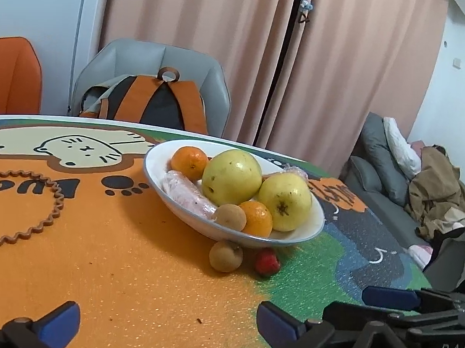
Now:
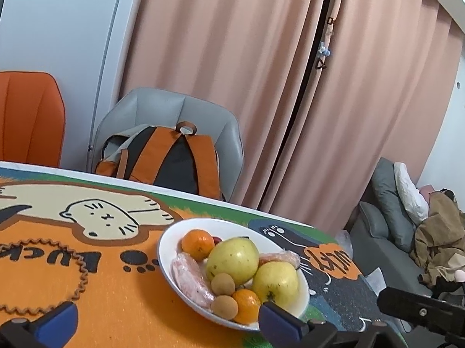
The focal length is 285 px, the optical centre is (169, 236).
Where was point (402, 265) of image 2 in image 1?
[397, 218]
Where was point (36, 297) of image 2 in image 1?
[2, 226]
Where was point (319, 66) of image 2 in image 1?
[303, 20]
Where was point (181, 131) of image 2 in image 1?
[163, 79]
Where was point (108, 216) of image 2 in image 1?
[88, 148]
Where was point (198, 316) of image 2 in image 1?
[198, 236]
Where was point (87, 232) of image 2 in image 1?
[64, 162]
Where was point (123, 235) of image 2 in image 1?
[105, 163]
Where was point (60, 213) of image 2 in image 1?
[35, 149]
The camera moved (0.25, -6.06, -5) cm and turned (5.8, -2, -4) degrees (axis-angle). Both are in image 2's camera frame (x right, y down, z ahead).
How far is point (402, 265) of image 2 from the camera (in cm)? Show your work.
Same point in image 1: (397, 218)
Lens distortion: too large to triangulate
Estimated depth ≈ 136.4 cm
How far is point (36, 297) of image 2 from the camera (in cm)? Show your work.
Same point in image 1: (2, 226)
Lens distortion: too large to triangulate
Estimated depth ≈ 27.4 cm
